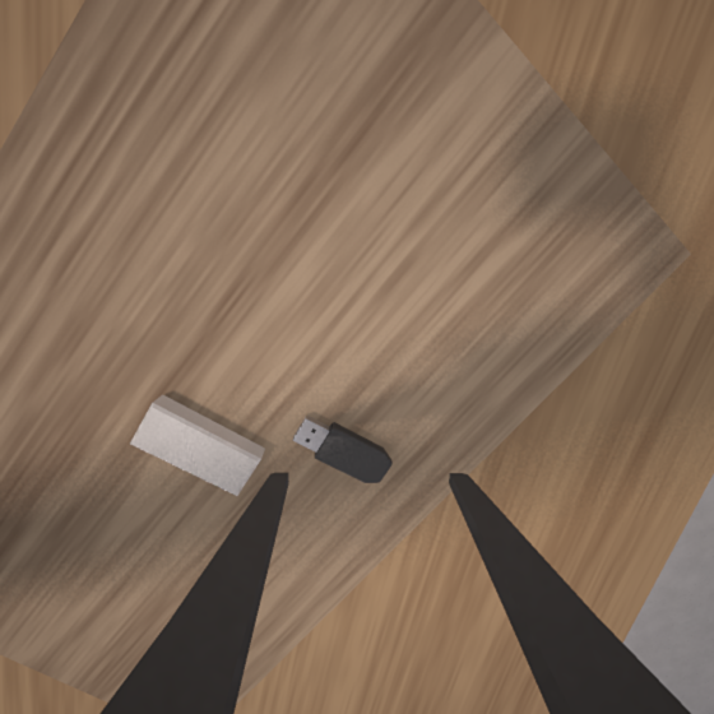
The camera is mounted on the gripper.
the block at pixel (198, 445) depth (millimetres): 148
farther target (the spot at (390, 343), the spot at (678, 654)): spot at (678, 654)
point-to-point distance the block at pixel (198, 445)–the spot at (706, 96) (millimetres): 242
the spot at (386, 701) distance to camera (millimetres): 214
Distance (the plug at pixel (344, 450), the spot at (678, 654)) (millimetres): 1826
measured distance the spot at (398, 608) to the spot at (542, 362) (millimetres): 152
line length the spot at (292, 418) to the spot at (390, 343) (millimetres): 55
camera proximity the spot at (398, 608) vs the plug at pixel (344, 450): plug at pixel (344, 450)
